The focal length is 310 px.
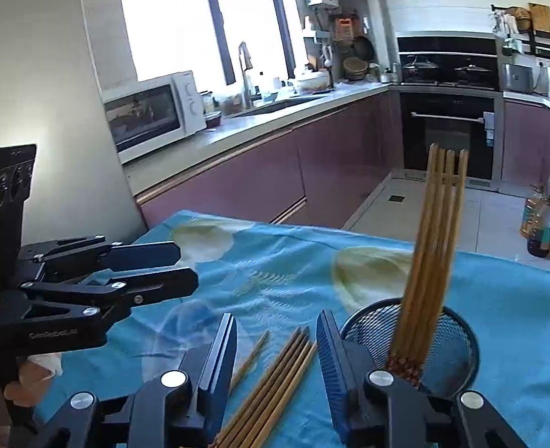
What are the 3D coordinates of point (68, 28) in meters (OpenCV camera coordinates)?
(-0.398, -0.391, 0.407)

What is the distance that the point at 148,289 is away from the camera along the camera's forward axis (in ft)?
0.523

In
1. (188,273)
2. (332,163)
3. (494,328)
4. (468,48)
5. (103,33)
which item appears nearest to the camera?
(188,273)

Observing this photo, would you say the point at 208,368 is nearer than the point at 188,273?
Yes

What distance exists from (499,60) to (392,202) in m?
1.586

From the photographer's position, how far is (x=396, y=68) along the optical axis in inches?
92.22

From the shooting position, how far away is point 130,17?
45.82 inches

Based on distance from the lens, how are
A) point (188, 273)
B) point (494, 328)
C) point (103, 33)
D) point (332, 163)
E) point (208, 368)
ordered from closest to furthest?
point (208, 368), point (188, 273), point (494, 328), point (103, 33), point (332, 163)

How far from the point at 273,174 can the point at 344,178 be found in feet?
2.198

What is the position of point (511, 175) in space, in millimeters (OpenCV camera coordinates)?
(1788, -408, 1810)

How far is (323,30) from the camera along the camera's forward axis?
7.344ft

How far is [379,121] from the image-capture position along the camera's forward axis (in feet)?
7.026

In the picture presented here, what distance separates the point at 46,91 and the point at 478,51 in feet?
9.083

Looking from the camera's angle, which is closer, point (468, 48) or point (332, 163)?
point (332, 163)

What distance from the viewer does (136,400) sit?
6.0 cm

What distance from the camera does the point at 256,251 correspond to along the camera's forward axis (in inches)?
17.33

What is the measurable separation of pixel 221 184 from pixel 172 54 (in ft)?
3.356

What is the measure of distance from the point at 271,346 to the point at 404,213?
188.0cm

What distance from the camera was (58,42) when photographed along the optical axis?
1.308 ft

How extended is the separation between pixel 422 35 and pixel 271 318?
9.102 ft

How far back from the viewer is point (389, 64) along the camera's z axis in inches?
95.77

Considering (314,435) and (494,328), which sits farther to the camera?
(494,328)

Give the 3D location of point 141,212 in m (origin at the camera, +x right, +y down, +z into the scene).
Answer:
(-0.336, -0.033, 0.727)
